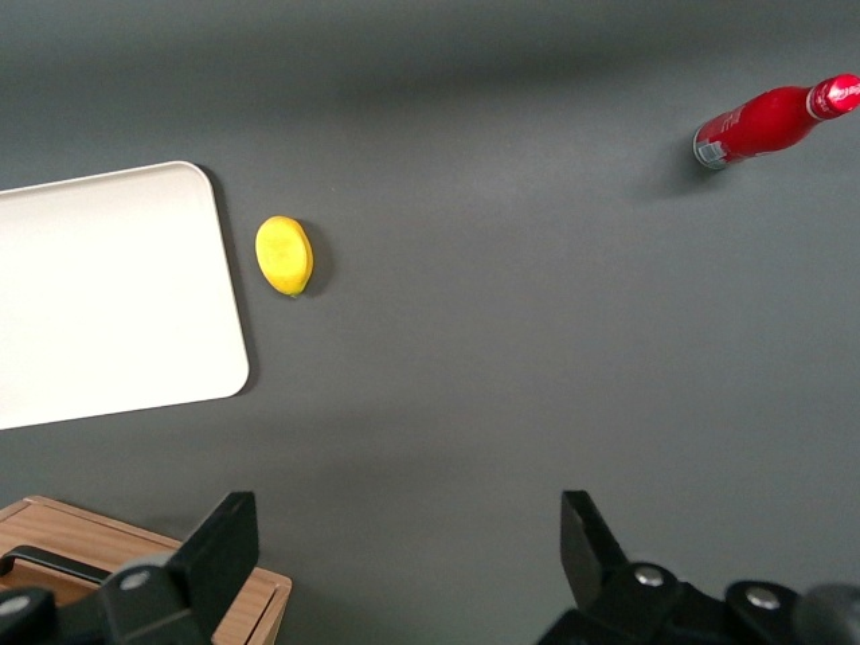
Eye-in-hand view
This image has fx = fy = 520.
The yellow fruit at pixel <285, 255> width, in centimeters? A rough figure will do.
Around 6 cm, I'd say.
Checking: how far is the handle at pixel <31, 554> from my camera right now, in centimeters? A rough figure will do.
The handle at pixel <31, 554> sits about 51 cm away.
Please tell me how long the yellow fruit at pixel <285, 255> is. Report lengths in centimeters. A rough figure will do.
I make the yellow fruit at pixel <285, 255> about 8 cm.
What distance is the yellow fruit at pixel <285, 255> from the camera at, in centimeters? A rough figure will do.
The camera is 55 cm from the yellow fruit at pixel <285, 255>.
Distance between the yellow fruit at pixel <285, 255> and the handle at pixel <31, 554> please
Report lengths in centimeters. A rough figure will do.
Straight line: 39 cm.
